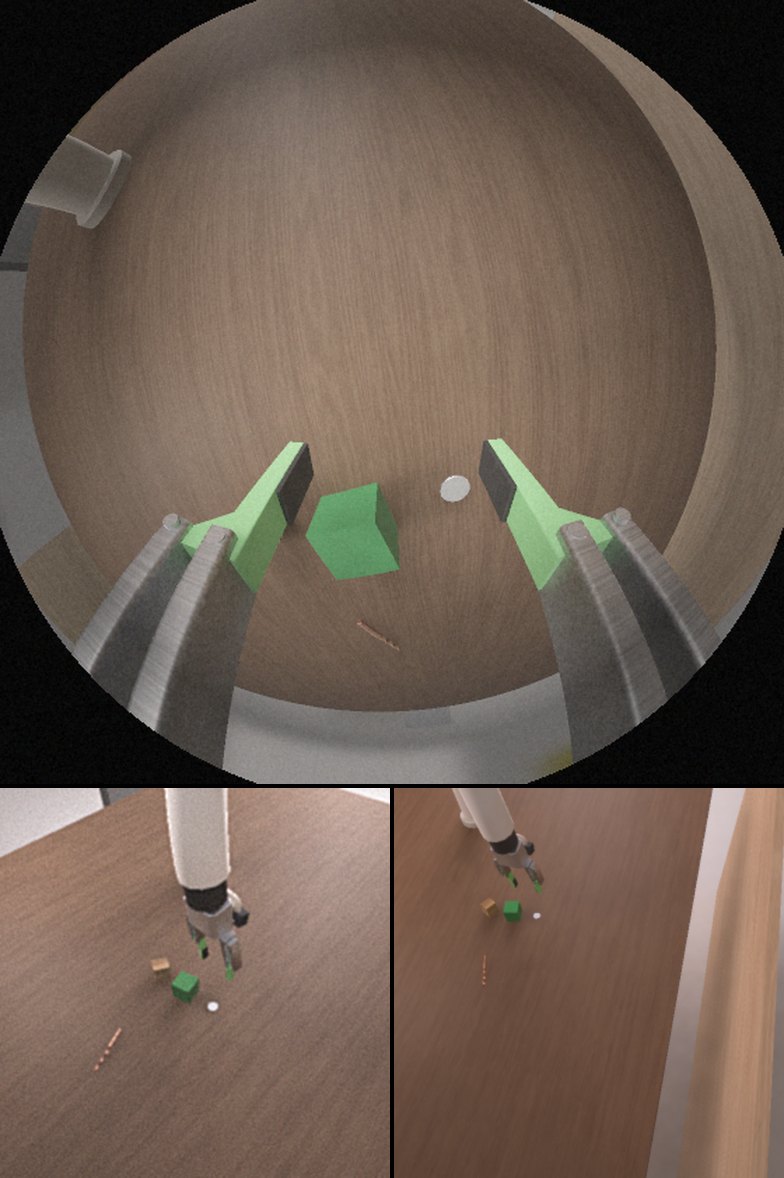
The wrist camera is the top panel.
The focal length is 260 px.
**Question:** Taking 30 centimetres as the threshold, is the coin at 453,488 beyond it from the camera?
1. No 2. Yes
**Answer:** 1. No

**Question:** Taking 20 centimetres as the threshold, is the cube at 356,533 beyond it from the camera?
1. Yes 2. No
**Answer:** 2. No

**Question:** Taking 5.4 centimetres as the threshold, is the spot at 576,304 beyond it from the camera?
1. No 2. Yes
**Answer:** 2. Yes

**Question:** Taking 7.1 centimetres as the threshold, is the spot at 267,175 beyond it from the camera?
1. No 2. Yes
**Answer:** 2. Yes

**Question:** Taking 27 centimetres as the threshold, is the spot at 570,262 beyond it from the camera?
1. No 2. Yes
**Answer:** 1. No

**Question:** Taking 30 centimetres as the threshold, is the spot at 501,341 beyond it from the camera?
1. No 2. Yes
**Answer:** 1. No

